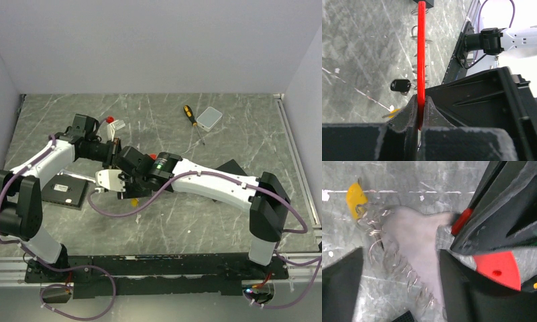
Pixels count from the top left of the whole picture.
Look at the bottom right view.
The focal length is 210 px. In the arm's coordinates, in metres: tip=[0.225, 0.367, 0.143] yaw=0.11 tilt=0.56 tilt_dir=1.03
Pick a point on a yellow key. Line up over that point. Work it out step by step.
Yellow key: at (356, 200)
Spot straight below the gripper: (397, 245)
Offset right in the image ≈ -0.015 m
Offset up in the image ≈ 0.002 m
Image right, in the arm's axes = (cos(yaw), sin(yaw)) = (cos(0.11), sin(0.11)) = (0.994, 0.110)
Image up, in the arm's axes = (-sin(yaw), cos(yaw)) = (-0.110, 0.994)
Move = offset right · image right + offset up · image up = -0.015 · (0.994, 0.110) + 0.002 · (-0.110, 0.994) = (-0.015, 0.000) m
New position = tip + move = (0.225, 0.367) + (-0.015, 0.000) = (0.210, 0.367) m
Length of the move = √((-0.015)² + 0.000²) = 0.015 m
Lined up to begin with (within 0.02 m)? 0.015 < 0.02, so yes
